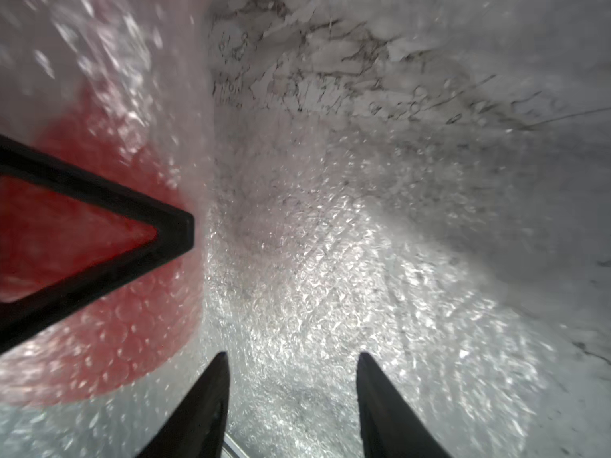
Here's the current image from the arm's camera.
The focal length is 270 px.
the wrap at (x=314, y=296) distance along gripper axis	88 millimeters
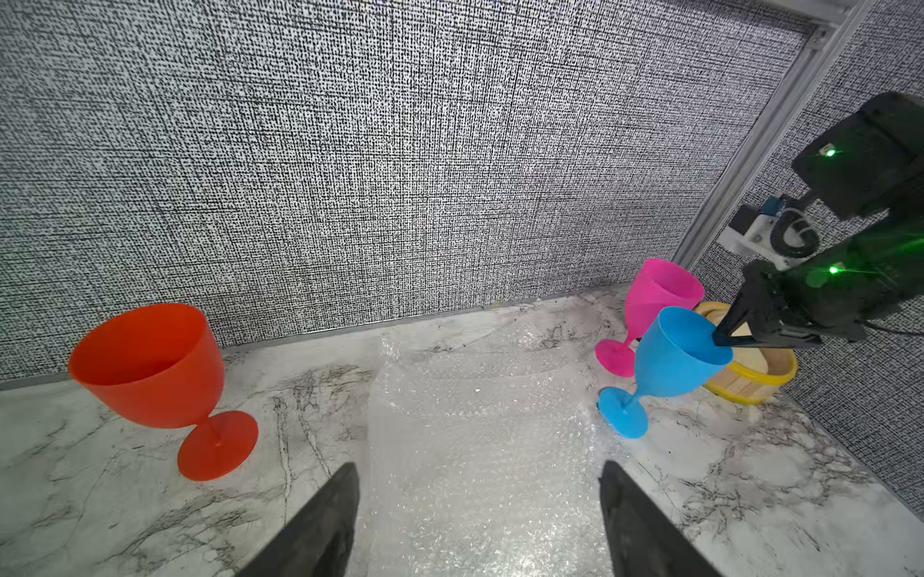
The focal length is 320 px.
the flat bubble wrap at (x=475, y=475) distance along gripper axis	185 millimeters
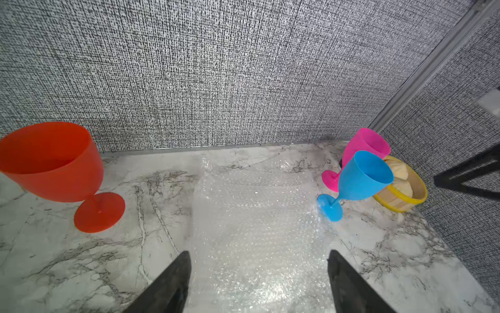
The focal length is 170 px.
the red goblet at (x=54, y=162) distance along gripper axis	148 millimeters
